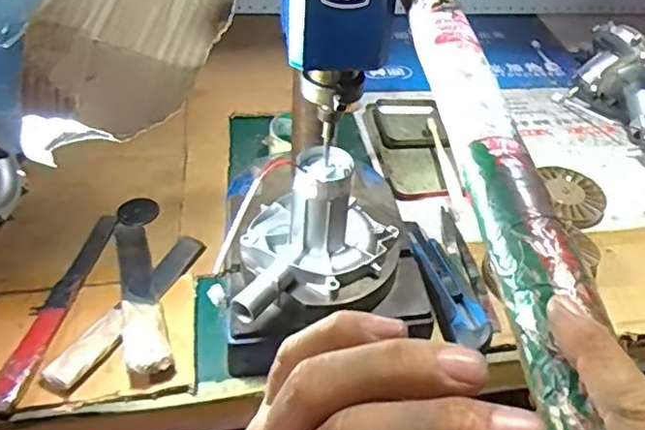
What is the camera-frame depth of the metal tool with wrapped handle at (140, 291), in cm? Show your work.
Opposite edges: (131, 199), (150, 384)
Actual size across the view: about 19.4 cm
Size in pixels = sqrt((150 - 131)^2 + (384 - 199)^2) = 186 px
Focal length: about 600 px
Distance = focal length * actual size / size in pixels = 600 * 19.4 / 186 = 62.6 cm
